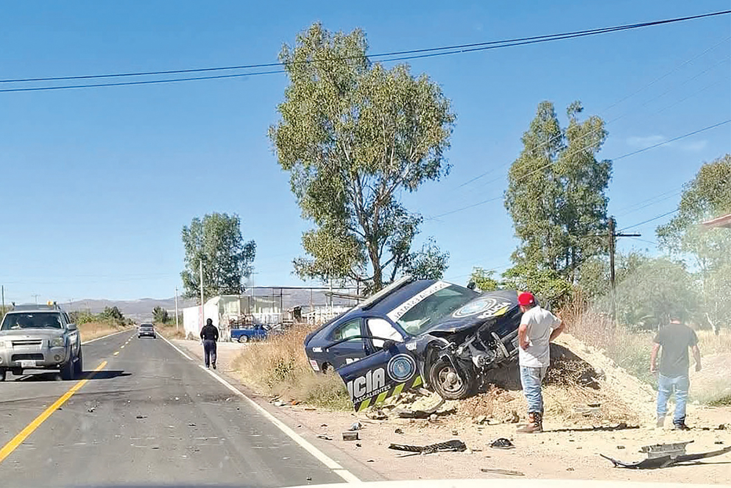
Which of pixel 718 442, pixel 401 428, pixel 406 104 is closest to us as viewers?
pixel 718 442

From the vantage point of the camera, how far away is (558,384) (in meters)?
13.5

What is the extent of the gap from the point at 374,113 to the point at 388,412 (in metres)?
19.9

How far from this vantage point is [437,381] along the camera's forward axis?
44.5ft

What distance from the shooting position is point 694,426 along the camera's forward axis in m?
11.6

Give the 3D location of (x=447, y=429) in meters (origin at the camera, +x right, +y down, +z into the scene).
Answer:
(1.17, 2.65, 12.15)

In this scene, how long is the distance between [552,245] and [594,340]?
2793 centimetres

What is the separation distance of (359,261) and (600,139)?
17254 mm

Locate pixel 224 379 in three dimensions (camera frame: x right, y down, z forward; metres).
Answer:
(-3.86, 3.70, 23.27)

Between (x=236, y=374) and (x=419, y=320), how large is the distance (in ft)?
37.2

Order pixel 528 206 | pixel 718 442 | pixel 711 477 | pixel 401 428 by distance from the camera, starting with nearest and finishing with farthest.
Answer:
pixel 711 477 → pixel 718 442 → pixel 401 428 → pixel 528 206

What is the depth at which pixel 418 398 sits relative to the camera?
1410 cm

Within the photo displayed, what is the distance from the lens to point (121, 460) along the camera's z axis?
31.4ft

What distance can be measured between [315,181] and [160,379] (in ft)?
41.5

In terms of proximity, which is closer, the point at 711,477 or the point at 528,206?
the point at 711,477

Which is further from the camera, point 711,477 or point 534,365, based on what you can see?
point 534,365

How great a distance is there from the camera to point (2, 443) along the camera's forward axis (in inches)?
436

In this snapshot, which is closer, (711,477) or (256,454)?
(711,477)

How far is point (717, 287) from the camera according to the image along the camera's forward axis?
2509 cm

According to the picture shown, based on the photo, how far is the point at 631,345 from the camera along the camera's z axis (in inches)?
647

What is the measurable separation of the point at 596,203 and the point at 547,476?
36523 millimetres

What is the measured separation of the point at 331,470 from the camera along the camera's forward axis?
8914mm

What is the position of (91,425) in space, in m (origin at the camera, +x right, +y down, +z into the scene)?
(-4.12, 2.73, 12.80)
